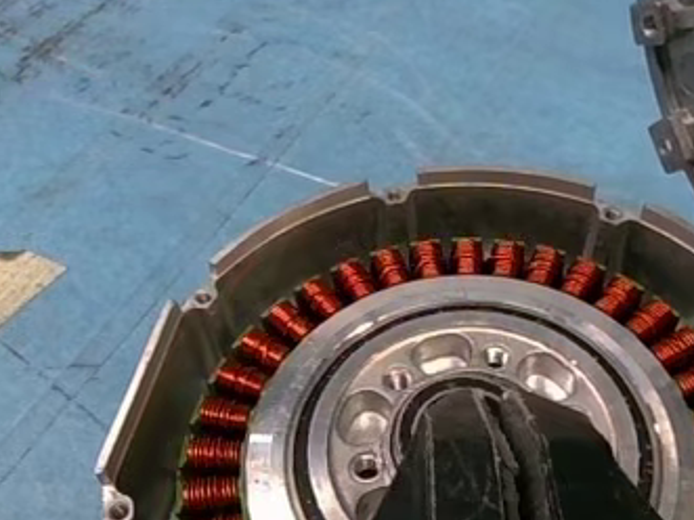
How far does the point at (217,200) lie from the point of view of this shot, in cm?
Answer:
Around 18.7 centimetres
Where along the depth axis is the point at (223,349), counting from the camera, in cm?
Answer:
Around 12.5 centimetres
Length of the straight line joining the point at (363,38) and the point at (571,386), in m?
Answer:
Around 0.135 metres
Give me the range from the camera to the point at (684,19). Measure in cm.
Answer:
Around 11.2 centimetres
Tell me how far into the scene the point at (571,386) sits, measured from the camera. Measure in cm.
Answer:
Around 11.3 centimetres
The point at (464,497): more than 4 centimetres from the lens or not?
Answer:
Yes
